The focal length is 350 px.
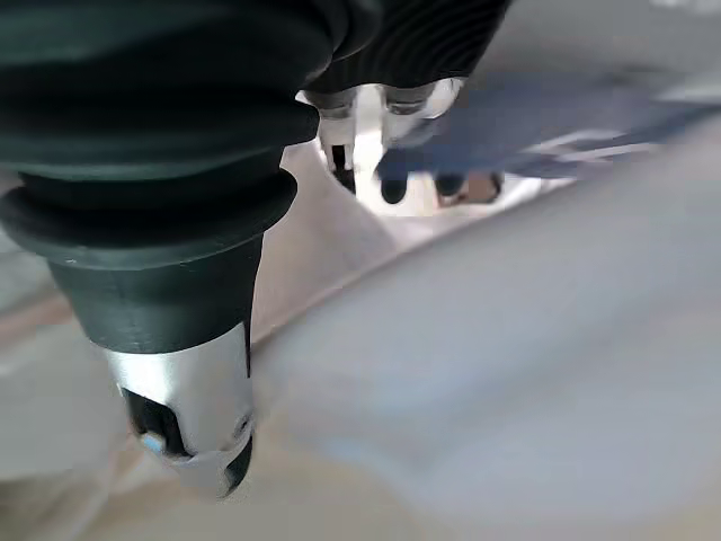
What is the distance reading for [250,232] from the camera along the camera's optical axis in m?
0.063

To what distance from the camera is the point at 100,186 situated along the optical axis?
0.163 ft

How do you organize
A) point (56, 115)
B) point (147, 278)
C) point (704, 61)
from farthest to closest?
point (704, 61) → point (147, 278) → point (56, 115)

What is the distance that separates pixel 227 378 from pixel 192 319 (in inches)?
1.05

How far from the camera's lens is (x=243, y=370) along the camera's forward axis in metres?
0.102

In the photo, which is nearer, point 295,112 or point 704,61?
point 295,112

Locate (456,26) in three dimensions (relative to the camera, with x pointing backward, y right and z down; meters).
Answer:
(-0.061, 0.019, -0.045)

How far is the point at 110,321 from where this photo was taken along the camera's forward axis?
7.2cm

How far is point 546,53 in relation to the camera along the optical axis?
0.080 meters

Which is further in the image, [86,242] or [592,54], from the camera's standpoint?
[592,54]

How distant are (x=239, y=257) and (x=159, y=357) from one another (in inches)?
1.24

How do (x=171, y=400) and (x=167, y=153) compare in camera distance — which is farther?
(x=171, y=400)

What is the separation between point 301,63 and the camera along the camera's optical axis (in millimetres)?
51

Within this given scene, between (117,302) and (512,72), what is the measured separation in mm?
102

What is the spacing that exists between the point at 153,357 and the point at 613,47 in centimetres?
12.6

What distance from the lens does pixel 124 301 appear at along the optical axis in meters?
0.067

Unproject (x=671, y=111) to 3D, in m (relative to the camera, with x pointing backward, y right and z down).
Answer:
(-0.106, 0.098, -0.053)

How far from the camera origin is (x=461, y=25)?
61mm

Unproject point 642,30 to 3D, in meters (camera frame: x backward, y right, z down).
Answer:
(-0.074, 0.062, -0.054)

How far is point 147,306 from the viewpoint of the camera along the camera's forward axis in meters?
0.068

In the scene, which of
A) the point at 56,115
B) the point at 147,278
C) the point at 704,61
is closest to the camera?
the point at 56,115

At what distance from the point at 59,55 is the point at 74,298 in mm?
48

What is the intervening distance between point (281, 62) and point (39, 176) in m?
0.036
